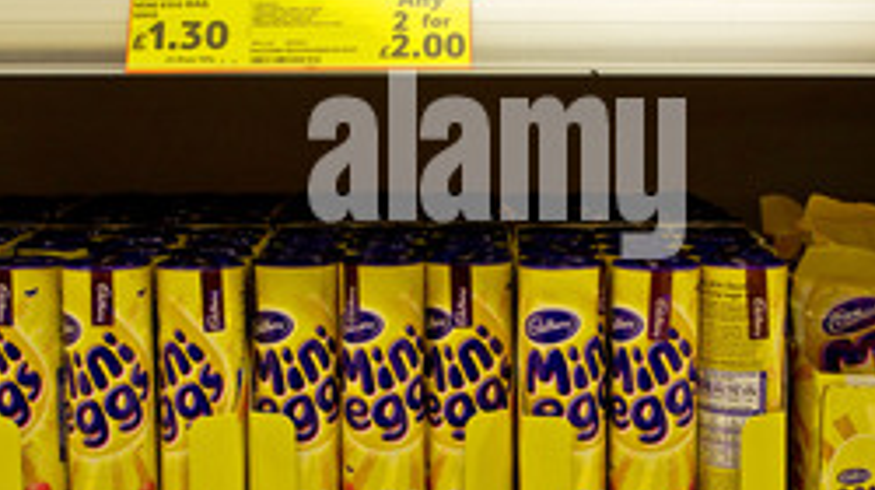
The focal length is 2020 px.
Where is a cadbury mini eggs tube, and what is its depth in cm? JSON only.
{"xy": [733, 390], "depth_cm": 95.3}
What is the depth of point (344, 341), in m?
0.960
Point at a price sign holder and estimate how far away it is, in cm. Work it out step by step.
Position in the image: (299, 29)
Edges: (131, 33), (470, 26)
Span in pixels = √((470 − 131)² + (33 − 26)²) = 339 px
Physical span ≈ 15.3 cm
Distance = focal length × physical span ÷ span in pixels = 2020 × 15.3 ÷ 339 = 91.2 cm
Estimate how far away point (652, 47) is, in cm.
89.5
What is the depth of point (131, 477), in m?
0.957
